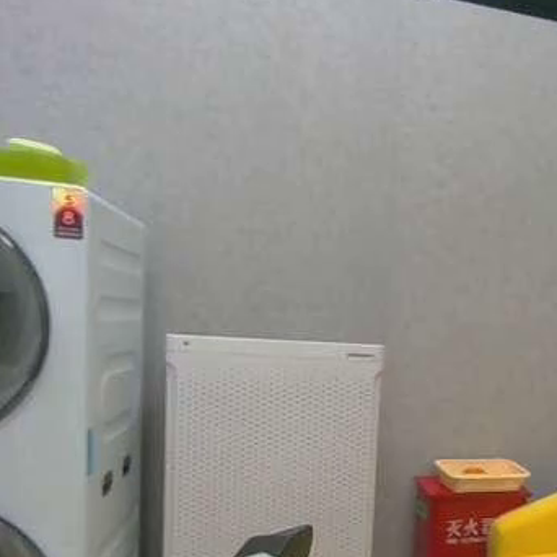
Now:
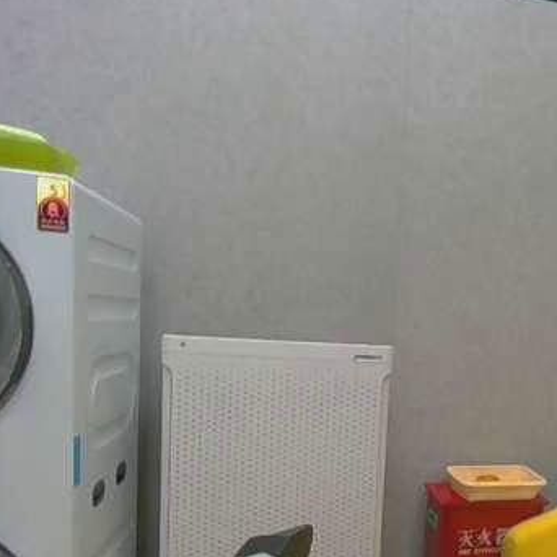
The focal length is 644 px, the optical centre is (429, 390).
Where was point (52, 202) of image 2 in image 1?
[68, 211]
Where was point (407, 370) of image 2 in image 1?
[398, 368]
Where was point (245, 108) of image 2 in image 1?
[242, 118]
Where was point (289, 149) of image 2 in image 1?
[284, 157]
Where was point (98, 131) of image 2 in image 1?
[102, 139]
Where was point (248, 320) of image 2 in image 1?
[245, 320]
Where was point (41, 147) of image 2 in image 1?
[56, 159]
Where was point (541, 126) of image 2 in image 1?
[525, 135]
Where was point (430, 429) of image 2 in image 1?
[420, 424]
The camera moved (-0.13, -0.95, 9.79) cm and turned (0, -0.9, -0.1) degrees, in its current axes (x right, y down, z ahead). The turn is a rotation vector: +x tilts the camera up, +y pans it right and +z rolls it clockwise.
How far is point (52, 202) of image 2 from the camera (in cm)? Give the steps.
Match in image 1: (68, 211)
Lens distortion: small
Without the rotation = (68, 211) rotated by (0, 0.9, 0.1) degrees = (81, 212)
Disparity in x = 81 - 52 = 29 px
Pixels from centre = 81 - 429 = -348 px
Depth = (focal length · move right - pixels from centre · move ahead) / disparity = (644 · (-0.13) - (-348) · 9.79) / 29 = (-83.72 - (-3406.92)) / 29 = 3323.2 / 29 = 114.6 cm
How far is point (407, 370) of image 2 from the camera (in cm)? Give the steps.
Match in image 1: (398, 368)
Lens distortion: small
Without the rotation = (398, 368) rotated by (0, 0.9, 0.1) degrees = (408, 368)
Disparity in y = 368 - 370 = -2 px, too small to triangulate
Estimated depth ≈ 206.2 cm
